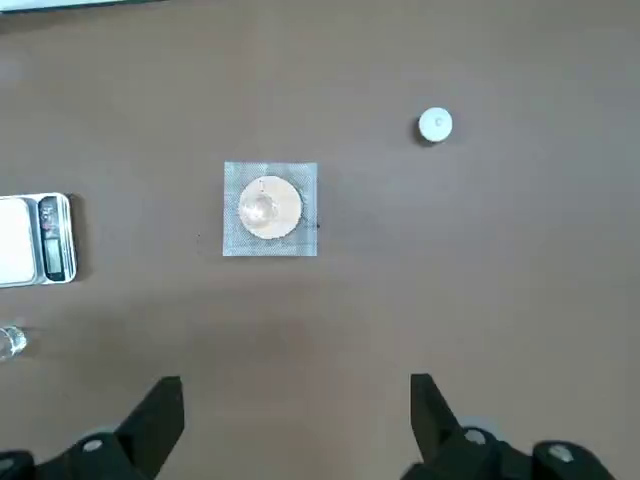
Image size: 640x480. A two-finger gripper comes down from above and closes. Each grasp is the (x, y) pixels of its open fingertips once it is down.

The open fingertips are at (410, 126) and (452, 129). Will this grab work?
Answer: Yes

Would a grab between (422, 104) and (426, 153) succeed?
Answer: Yes

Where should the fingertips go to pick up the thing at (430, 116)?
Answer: [[416, 112], [446, 144]]

